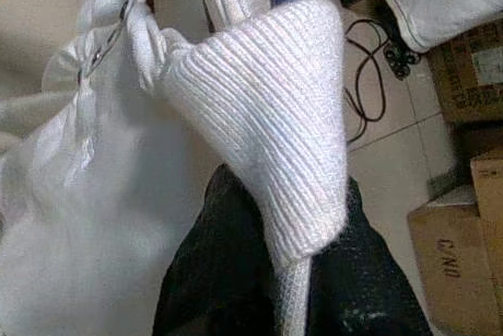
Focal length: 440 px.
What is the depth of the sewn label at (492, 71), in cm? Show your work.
Real size ≈ 9.1 cm
Edges: (489, 50), (495, 83)
Size in the image = sqrt((495 - 489)^2 + (83 - 50)^2) = 34 px
Depth = focal length * real size / size in the image = 440 * 9.1 / 34 = 117.8 cm
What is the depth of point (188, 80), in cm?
6.7
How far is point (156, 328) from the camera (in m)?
0.07
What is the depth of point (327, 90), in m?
0.06
